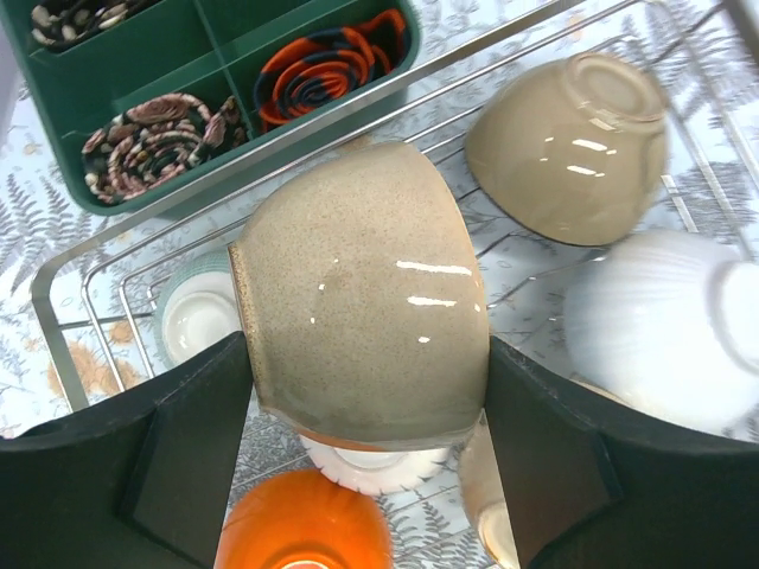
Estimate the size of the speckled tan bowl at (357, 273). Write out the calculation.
True size ≈ 9.4 cm
Opposite edges: (333, 160), (392, 450)
Size in pixels = √((392 − 333)² + (450 − 160)²) = 296 px
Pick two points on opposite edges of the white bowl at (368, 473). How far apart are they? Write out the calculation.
True size ≈ 7.4 cm
Opposite edges: (315, 464), (437, 473)
Size in pixels = √((437 − 315)² + (473 − 464)²) = 122 px
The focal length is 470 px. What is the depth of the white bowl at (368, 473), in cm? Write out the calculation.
Distance from the camera = focal length × true size / size in pixels = 470 × 7.4 / 122 = 28.5 cm
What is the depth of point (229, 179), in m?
0.30
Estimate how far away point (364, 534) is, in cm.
28.0
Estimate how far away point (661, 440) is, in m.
0.07
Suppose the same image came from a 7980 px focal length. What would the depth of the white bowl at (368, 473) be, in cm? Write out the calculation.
Distance from the camera = focal length × true size / size in pixels = 7980 × 7.4 / 122 = 484.0 cm
